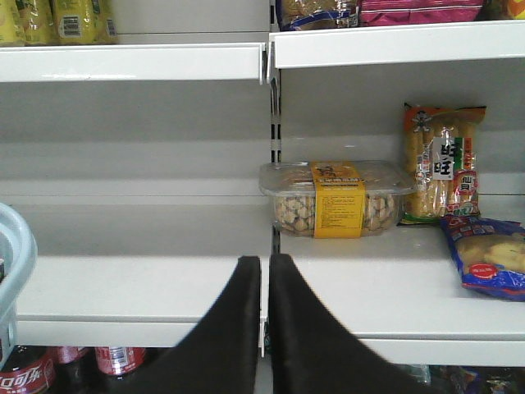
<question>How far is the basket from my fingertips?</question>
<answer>261 millimeters</answer>
